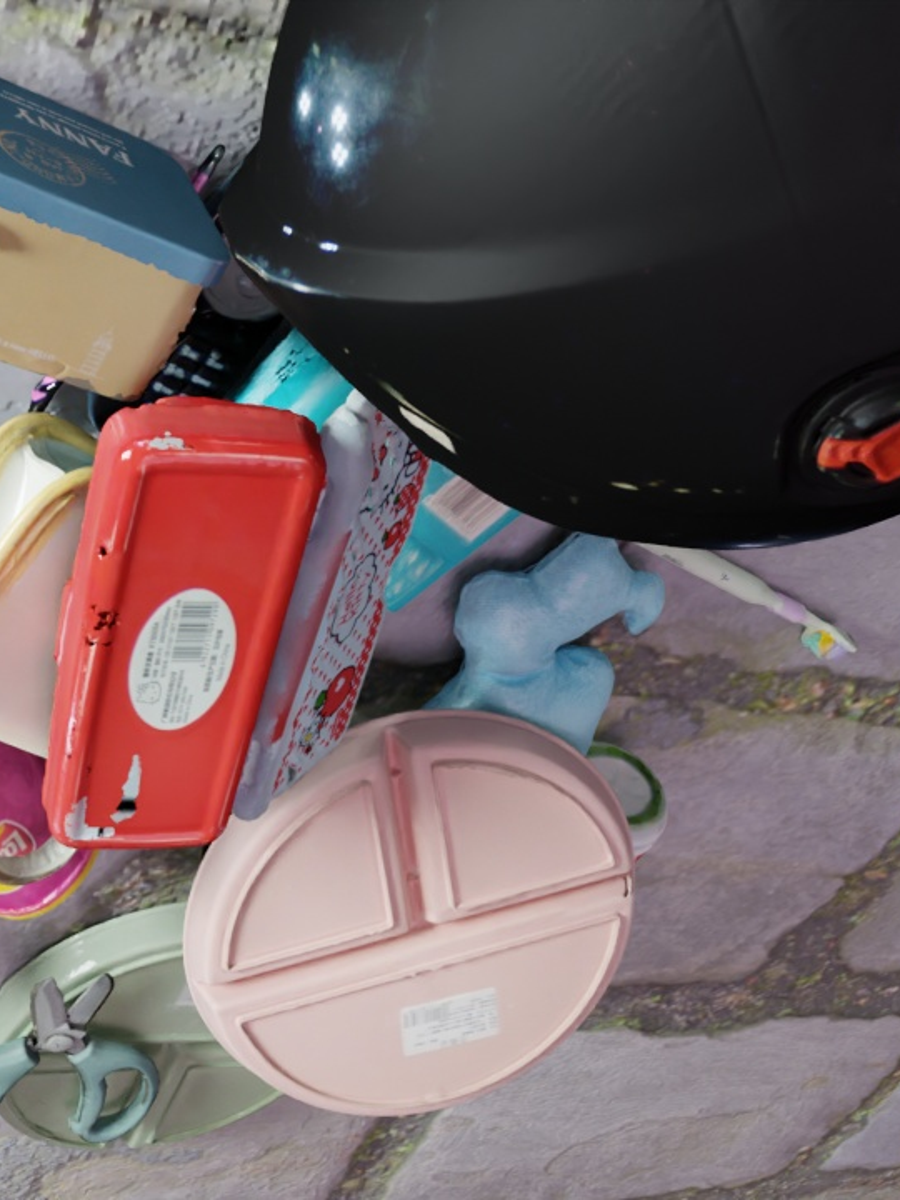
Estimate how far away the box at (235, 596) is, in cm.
56.4
